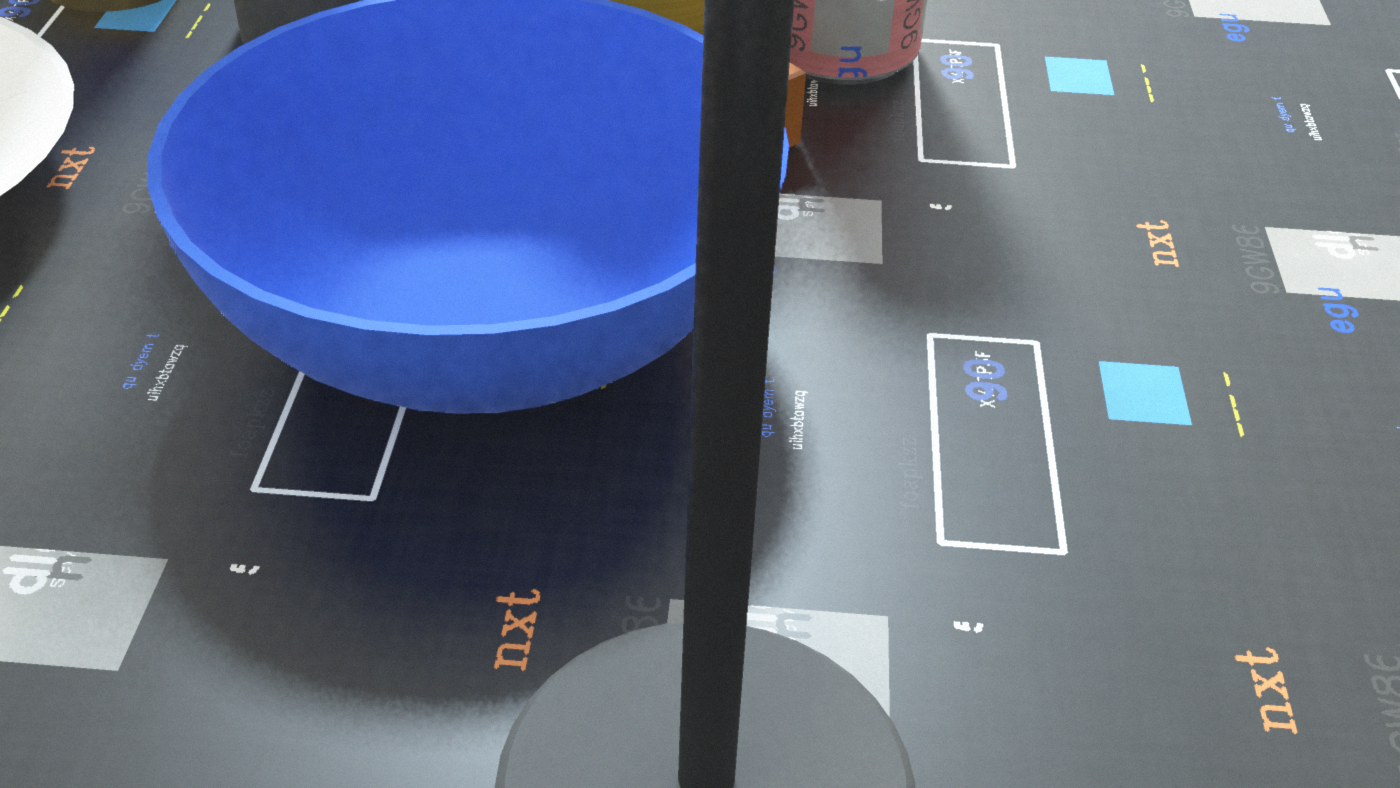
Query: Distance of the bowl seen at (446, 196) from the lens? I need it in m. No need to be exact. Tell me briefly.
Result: The depth is 0.43 meters.
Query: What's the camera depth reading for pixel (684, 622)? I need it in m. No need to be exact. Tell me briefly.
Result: Its depth is about 0.26 meters.
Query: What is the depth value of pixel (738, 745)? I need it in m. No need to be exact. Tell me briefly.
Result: Roughly 0.30 meters.
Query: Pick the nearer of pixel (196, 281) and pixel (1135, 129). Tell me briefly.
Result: Pixel (196, 281) is closer to the camera.
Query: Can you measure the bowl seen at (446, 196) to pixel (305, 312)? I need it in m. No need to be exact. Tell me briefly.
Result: Roughly 0.12 meters.
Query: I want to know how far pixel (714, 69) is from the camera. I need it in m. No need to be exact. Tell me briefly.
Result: Roughly 0.19 meters.
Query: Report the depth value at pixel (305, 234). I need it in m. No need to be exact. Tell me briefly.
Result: Around 0.41 meters.
